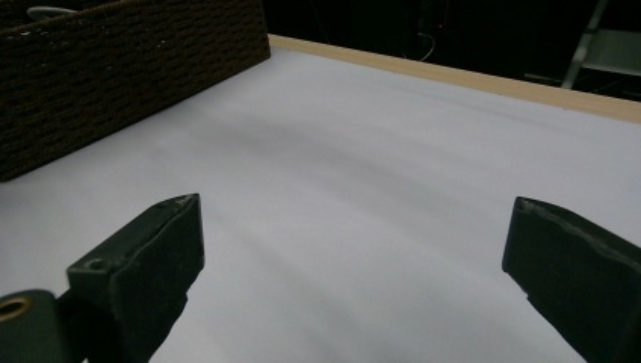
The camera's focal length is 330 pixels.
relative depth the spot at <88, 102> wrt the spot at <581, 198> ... 110 millimetres
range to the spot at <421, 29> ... 1501 millimetres
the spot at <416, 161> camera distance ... 294 millimetres
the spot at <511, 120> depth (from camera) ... 326 millimetres
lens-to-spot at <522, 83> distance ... 419 millimetres
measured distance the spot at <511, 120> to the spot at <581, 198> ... 112 millimetres
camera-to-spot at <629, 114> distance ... 341 millimetres
